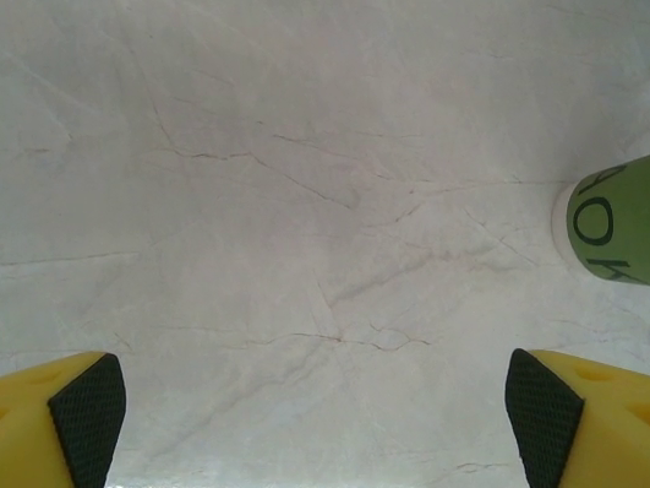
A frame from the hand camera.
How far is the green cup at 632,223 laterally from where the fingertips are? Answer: Right: 0.159m.
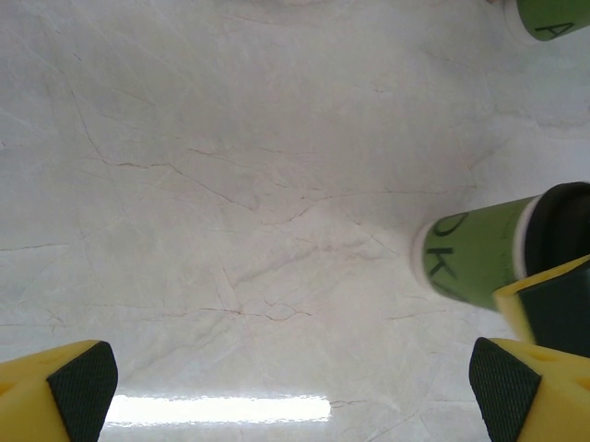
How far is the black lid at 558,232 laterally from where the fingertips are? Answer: Right: 0.135m.
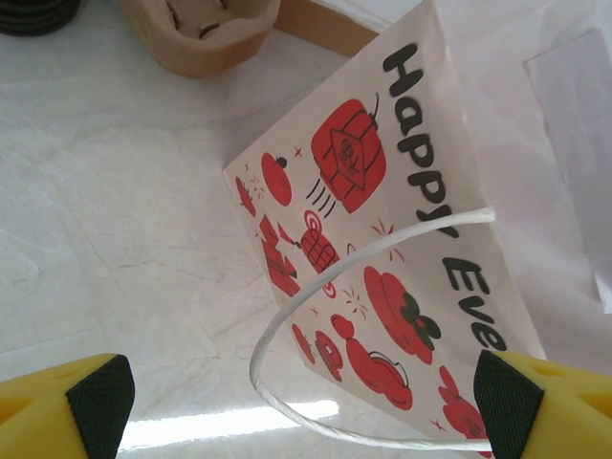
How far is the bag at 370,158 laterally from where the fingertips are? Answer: Right: 0.030m.
